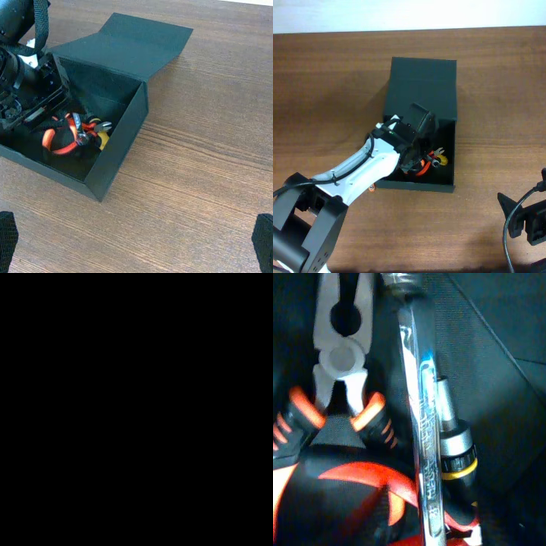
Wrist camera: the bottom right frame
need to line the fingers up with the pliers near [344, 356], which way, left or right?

left

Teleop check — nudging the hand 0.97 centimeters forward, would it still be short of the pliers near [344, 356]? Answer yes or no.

Yes

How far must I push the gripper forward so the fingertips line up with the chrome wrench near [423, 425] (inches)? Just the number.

0.3

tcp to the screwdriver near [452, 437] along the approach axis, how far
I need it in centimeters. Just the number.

2.8

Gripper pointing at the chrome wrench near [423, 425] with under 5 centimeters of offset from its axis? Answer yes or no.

Yes

